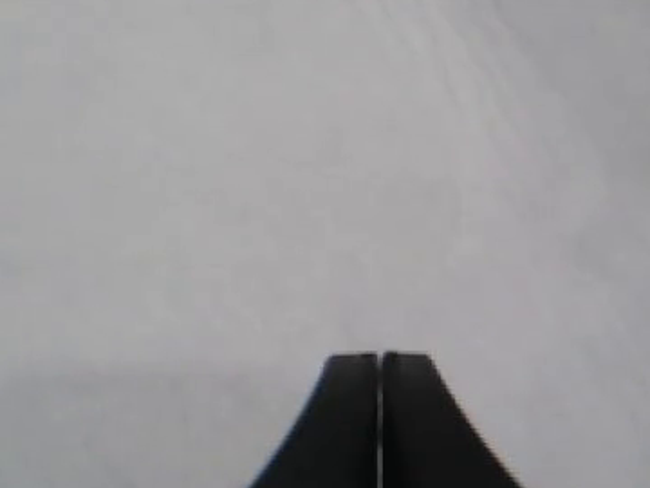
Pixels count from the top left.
Work out how far the spot at pixel <549, 138> is from the camera's viewpoint. Answer in centimeters. No need to be exact. Just the number. -> 27
what is distance between the spot at pixel <201, 299> and the spot at pixel <329, 375>
Answer in centimeters. No need to be exact. Just the number. -> 12
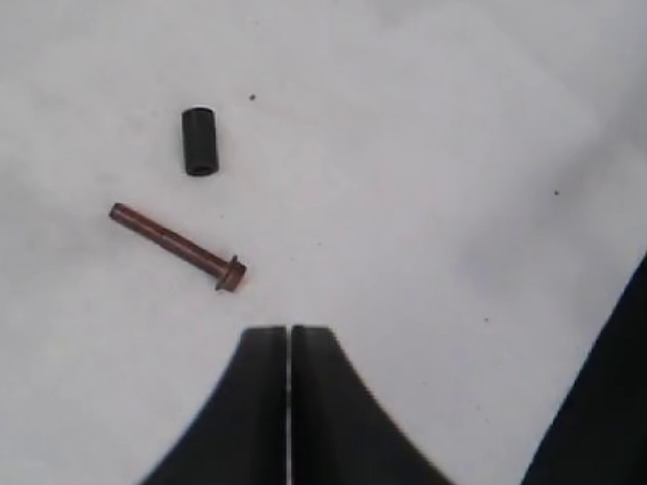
Work out how far the spot at pixel <259, 207> is from the camera's viewpoint. Answer in centimeters. No need to be exact. Just the number. -> 39
what is distance between the spot at pixel <256, 88> and the spot at pixel <433, 371>
Answer in centimeters. No need to be exact. Just the number. -> 18
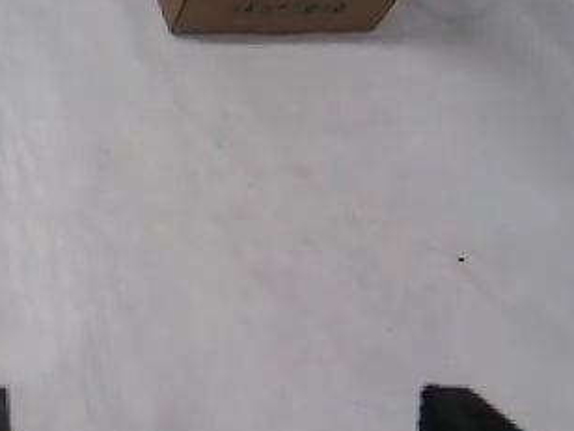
Work out how far the spot at pixel <112, 405> is from the camera's viewpoint. Answer in centimeters. No need to be exact. Just the number. -> 42
what is distance between the spot at pixel <4, 413> and the spot at pixel <155, 430>
Answer in centimeters. No need to be exact. Just the number. -> 32
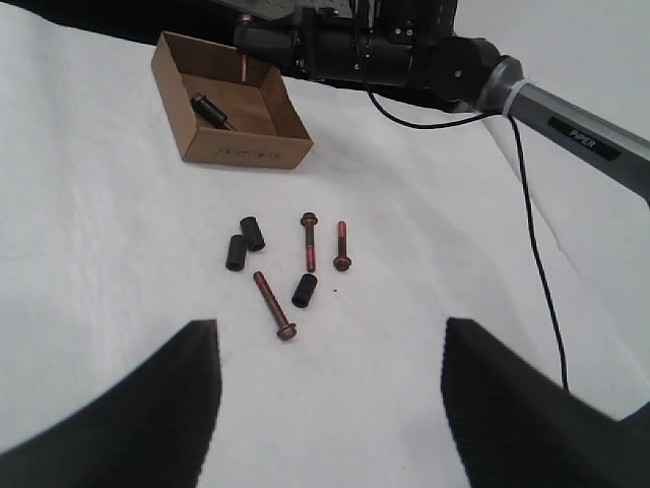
Work out how far the spot at pixel <607, 59> is from the camera's viewpoint. Answer in centimeters. No need to be exact. Just the number. -> 83
what is distance between the spot at pixel <117, 193> and the spot at pixel <159, 453>
Answer in centimeters. No need to be exact. Just the number. -> 43
